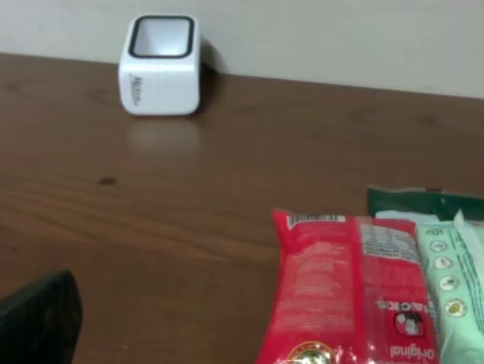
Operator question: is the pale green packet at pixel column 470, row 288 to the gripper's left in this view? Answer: no
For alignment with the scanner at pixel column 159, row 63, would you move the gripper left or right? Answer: Pretty sure it's left.
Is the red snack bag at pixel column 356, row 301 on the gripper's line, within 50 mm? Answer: no
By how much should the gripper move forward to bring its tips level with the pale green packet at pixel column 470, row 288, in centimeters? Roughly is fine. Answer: Roughly 14 cm.
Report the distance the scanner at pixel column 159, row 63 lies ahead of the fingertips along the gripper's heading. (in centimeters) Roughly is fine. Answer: 40 cm from the fingertips.
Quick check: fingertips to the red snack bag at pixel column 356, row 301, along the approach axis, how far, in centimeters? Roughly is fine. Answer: Close to 12 cm.
